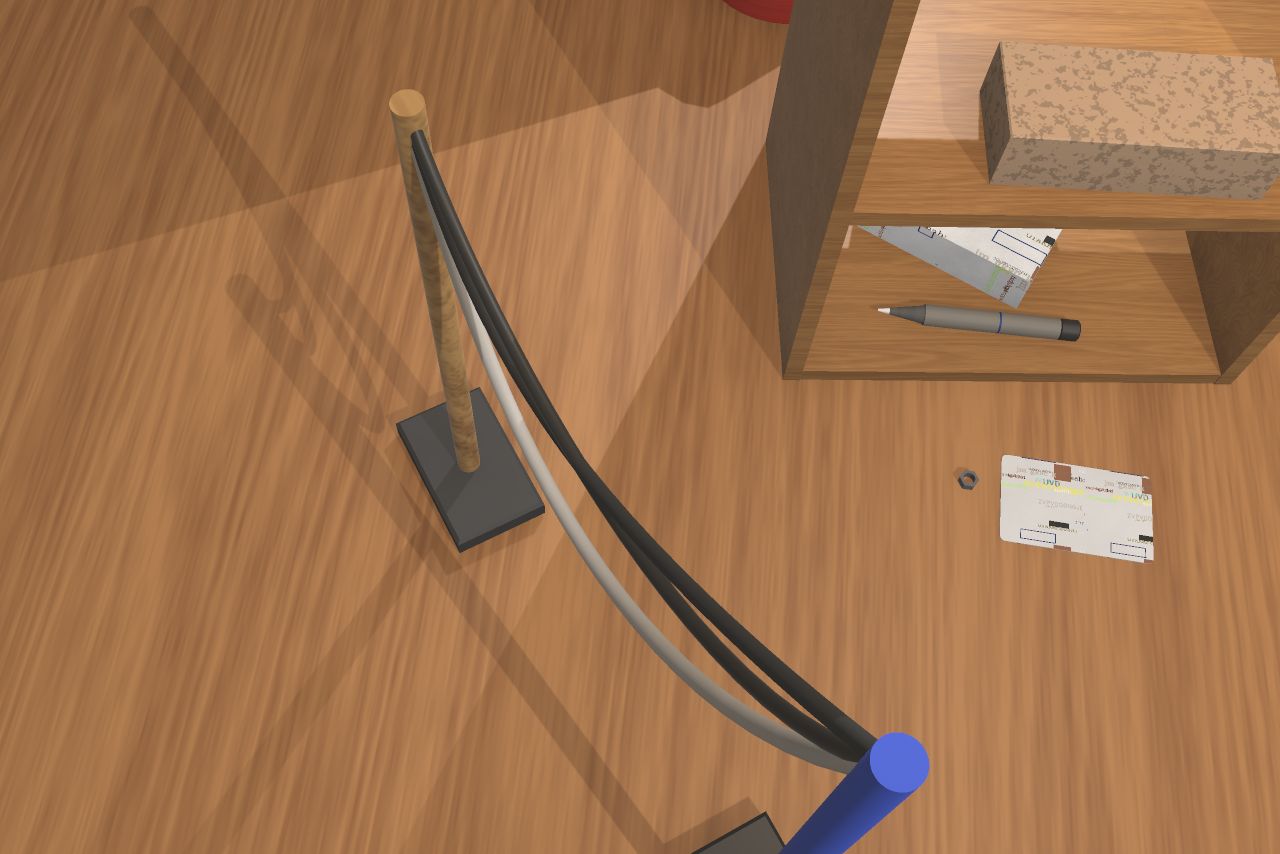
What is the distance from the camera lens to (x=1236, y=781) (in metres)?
0.67

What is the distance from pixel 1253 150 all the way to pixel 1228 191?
0.03 metres

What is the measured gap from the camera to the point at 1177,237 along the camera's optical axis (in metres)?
0.81

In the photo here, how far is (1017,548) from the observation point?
0.72 m

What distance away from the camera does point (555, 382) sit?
754mm

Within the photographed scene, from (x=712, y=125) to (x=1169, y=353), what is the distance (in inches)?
12.53

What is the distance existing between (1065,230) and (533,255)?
33.2 cm

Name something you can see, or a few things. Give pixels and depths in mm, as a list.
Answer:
- box (1131, 121): 602 mm
- card (1076, 509): 730 mm

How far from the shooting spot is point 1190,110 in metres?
0.61

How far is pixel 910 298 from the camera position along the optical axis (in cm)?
77.9

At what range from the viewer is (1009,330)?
761 mm

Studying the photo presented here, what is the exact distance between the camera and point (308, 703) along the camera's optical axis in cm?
66.2

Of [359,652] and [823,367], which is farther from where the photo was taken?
[823,367]

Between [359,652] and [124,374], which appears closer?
[359,652]

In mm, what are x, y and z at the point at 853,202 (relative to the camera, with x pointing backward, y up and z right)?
(-608, 106, 101)

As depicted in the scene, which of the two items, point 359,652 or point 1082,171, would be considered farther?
point 359,652

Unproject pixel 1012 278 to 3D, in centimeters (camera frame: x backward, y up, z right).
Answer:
(-75.9, 8.7, 21.9)

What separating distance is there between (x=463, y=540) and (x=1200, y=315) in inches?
18.19
